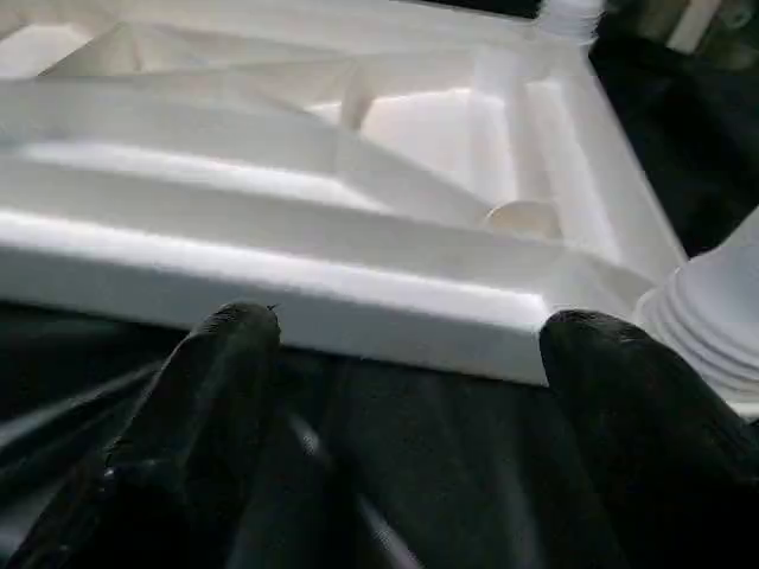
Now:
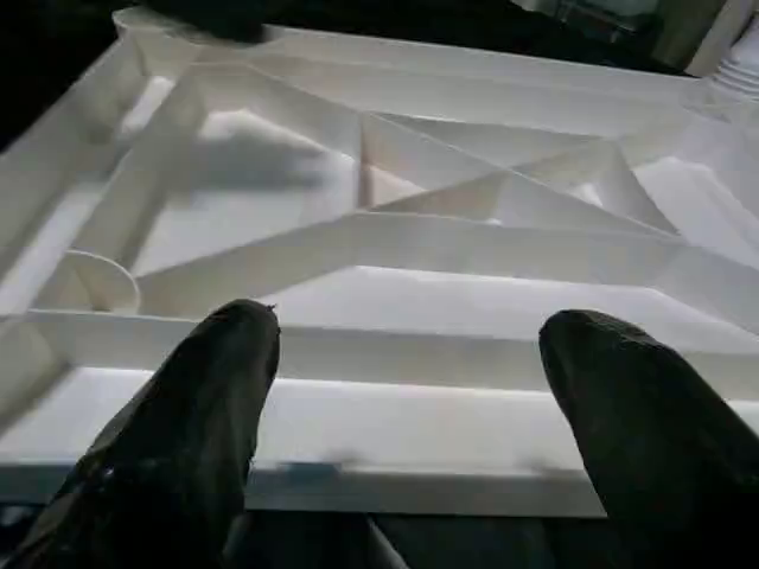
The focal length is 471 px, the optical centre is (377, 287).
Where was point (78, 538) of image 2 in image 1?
on the gripper
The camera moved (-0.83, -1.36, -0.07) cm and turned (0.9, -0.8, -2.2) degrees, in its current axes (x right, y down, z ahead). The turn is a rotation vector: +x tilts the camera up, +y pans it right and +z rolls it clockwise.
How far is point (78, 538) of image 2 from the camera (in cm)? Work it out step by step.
Match in image 1: it moves with the camera, so can't triangulate
Depth ≈ 4.6 cm
